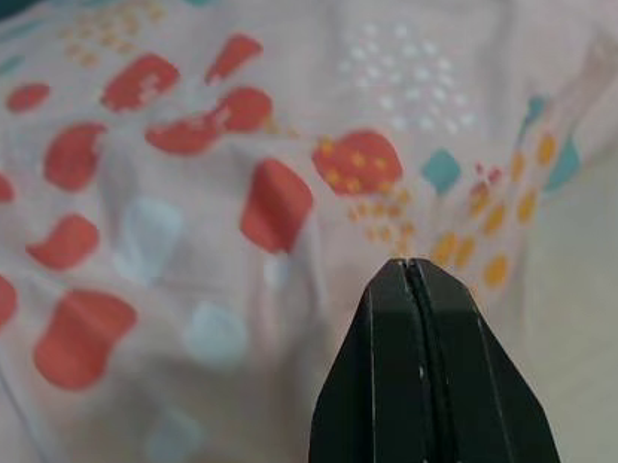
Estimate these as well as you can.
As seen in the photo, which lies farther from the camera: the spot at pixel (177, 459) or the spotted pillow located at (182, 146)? The spotted pillow located at (182, 146).
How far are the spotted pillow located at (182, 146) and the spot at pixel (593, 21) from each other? Approx. 20.7 centimeters.
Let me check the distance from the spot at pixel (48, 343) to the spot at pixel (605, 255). Approx. 23.4 centimeters.
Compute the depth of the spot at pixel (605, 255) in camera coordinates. Approx. 27.5 centimeters.
